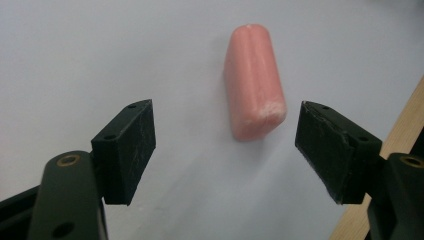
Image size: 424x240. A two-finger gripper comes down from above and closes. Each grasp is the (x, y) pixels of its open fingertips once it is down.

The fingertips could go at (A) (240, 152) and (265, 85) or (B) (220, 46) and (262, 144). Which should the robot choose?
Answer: B

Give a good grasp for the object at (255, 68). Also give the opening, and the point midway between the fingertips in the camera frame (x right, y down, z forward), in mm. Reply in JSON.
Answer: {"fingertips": [[203, 112], [286, 56]], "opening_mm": 88, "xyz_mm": [29, -30, 175]}

